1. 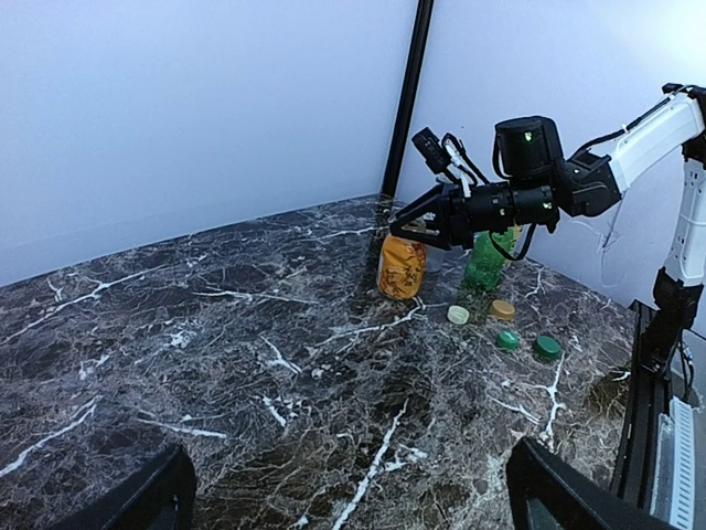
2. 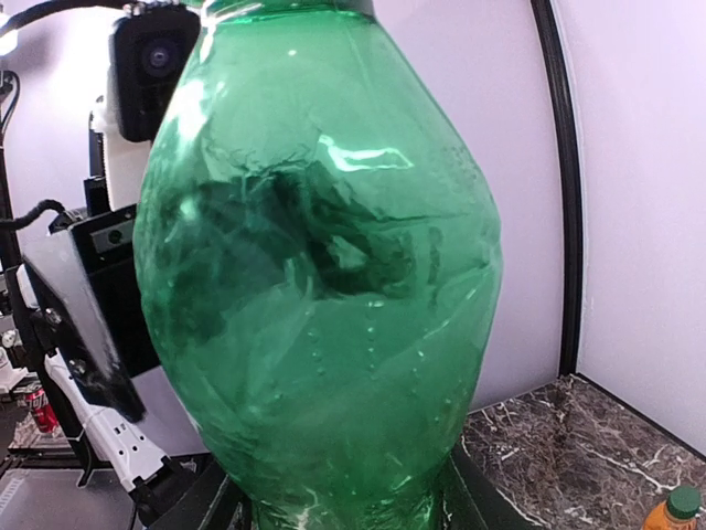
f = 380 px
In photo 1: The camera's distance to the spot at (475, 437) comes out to 33.5 cm.
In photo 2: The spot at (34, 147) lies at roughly 44.5 cm from the camera.
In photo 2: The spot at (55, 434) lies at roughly 62.3 cm from the camera.
